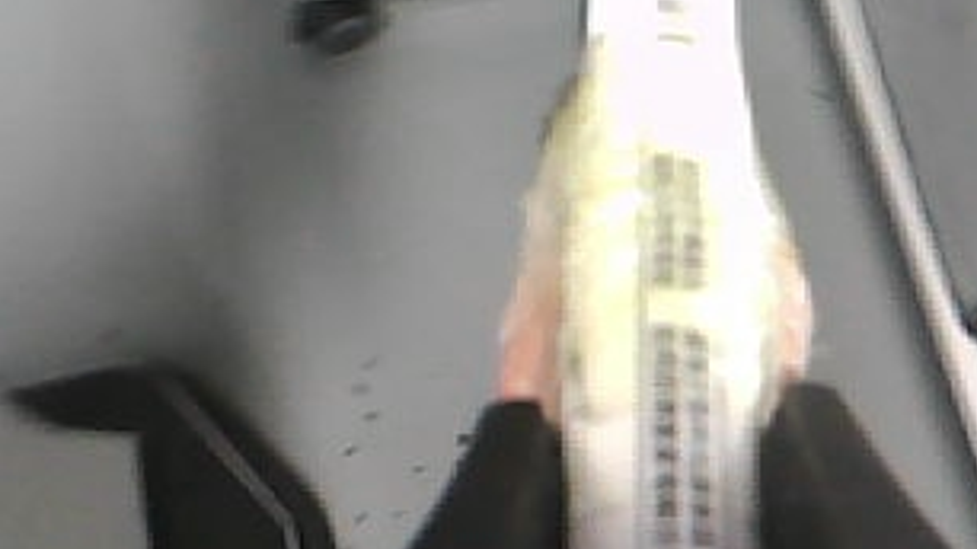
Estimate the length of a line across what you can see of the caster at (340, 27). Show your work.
Physical size ≈ 6.5 cm
Endpoints: (292, 27), (378, 27)
Size in pixels = 378 − 292 = 86 px
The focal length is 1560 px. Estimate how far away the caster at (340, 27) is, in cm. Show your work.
Distance = focal length × physical size ÷ size in pixels = 1560 × 6.5 ÷ 86 = 117.9 cm
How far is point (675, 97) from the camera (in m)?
0.131
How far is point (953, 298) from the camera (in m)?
0.720
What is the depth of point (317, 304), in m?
1.135
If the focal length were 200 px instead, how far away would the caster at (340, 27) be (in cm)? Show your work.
Distance = focal length × physical size ÷ size in pixels = 200 × 6.5 ÷ 86 = 15.1 cm
